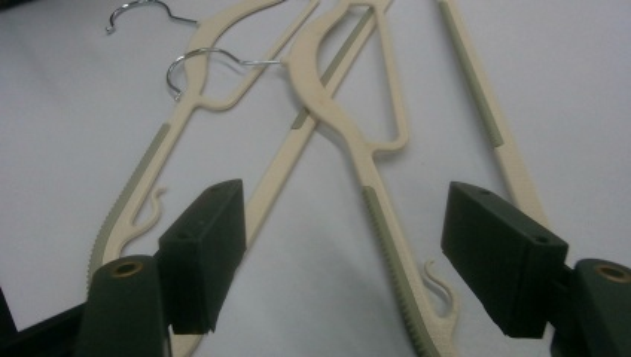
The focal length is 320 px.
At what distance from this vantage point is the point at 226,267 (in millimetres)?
82

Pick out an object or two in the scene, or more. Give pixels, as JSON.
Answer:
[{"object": "hangers", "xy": [335, 112]}]

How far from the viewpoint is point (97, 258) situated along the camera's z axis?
15.0 cm

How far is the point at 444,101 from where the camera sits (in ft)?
0.687

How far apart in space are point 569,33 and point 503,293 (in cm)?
27.1

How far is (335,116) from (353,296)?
0.106 meters

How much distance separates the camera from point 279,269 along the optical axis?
0.491 ft

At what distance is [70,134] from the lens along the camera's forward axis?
0.648 feet

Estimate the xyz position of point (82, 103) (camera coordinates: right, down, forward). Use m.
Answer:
(-0.153, -0.050, 0.212)

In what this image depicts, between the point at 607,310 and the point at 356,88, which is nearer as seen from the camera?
the point at 607,310

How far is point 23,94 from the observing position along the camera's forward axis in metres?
0.217

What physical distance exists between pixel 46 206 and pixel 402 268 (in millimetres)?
185

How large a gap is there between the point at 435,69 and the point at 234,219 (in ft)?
0.647

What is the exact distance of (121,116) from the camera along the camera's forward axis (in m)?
0.205

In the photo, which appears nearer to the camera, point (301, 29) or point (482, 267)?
point (482, 267)

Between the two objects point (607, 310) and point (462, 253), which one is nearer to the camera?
point (607, 310)

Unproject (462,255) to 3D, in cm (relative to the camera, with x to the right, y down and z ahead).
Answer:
(4.1, 2.1, 9.0)

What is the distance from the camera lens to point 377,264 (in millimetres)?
151
